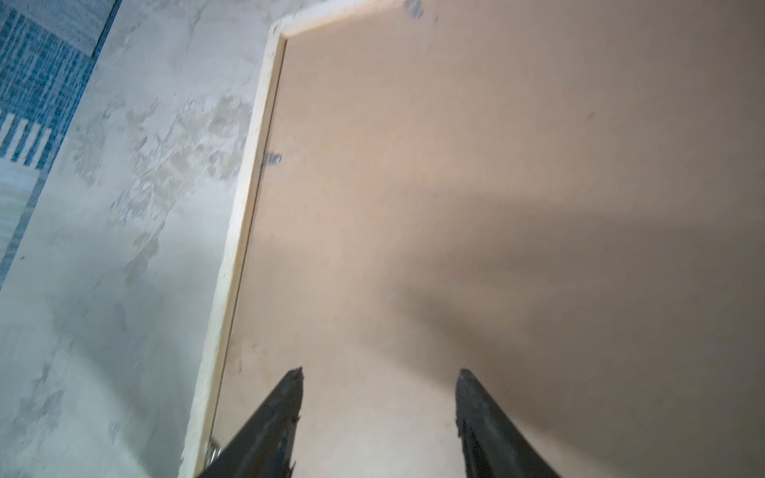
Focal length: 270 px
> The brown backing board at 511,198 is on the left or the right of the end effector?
right
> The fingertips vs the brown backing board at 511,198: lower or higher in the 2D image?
lower
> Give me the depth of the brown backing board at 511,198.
around 15.0 centimeters
